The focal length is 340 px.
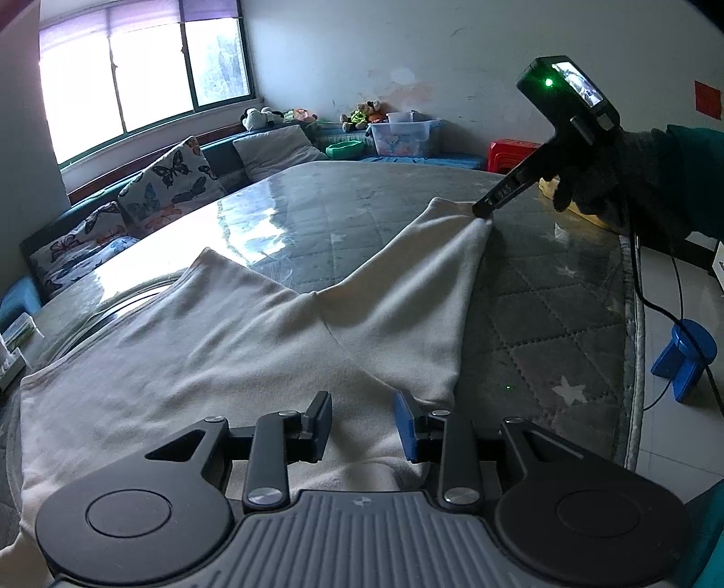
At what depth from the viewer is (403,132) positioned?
6.341 ft

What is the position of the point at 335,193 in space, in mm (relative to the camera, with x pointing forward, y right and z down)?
(514, -48, -201)

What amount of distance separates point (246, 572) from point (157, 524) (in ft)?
0.068

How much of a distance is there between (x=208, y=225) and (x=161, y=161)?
5.367 ft

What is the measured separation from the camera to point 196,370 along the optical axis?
0.722ft

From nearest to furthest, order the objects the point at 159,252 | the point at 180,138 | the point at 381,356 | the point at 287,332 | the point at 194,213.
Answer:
the point at 381,356, the point at 287,332, the point at 159,252, the point at 194,213, the point at 180,138

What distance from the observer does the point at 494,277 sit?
269 mm

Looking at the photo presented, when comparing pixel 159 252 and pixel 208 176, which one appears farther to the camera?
pixel 208 176

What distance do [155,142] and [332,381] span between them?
9.489 feet

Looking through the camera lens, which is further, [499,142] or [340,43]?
[340,43]

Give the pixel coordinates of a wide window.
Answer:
(140, 77)

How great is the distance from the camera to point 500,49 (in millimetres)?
1415

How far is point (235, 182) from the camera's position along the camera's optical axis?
6.739 feet

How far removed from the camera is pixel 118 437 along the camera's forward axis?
6.78 inches

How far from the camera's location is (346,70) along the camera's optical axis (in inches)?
82.31

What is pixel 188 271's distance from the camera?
0.338 meters

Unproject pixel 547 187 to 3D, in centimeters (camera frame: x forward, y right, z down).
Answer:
(43.0, 27.6, -20.0)

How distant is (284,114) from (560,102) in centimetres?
285.0
